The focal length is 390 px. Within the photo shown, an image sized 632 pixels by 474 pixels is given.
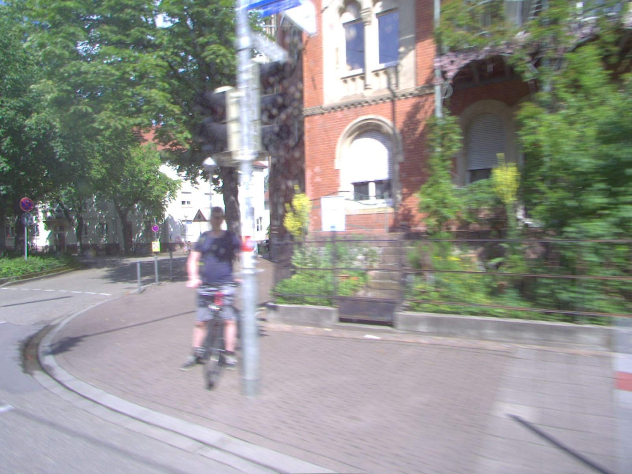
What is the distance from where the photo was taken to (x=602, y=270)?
4.79m

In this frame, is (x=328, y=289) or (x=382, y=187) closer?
(x=328, y=289)

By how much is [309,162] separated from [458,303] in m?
8.44

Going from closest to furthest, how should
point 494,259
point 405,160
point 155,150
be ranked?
point 494,259, point 155,150, point 405,160

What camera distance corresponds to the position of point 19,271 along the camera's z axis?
53.8 ft

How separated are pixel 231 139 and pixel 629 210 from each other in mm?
4534

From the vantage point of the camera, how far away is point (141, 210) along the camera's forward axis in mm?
44796

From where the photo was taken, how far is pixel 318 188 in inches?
492

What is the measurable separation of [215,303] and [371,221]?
8077 mm

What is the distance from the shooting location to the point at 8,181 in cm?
1728

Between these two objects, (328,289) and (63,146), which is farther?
(63,146)

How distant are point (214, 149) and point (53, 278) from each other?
16795 mm

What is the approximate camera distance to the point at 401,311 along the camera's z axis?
21.4 ft

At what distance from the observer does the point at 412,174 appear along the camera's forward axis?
434 inches

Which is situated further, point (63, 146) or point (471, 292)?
point (63, 146)

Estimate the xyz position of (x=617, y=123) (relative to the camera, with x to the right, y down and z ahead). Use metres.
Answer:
(3.62, -1.31, 4.62)

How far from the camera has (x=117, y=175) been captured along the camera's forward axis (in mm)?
30366

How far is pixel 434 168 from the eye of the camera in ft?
29.4

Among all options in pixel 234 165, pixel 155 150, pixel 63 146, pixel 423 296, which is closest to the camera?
pixel 234 165

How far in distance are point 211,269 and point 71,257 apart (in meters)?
23.6

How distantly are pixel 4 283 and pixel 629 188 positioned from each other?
62.0 ft

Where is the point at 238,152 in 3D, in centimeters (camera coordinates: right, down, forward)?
(-74, -78, 375)

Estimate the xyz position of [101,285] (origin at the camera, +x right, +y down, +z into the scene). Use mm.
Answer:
(-7241, 1594, 13216)
